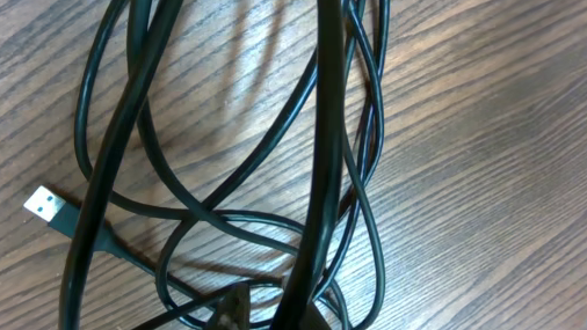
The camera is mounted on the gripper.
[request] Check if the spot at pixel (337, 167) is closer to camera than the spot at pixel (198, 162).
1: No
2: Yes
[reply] 2
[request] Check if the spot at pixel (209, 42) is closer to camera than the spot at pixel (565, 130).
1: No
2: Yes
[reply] 2
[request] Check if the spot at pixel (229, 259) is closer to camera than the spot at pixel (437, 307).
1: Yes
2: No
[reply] 1
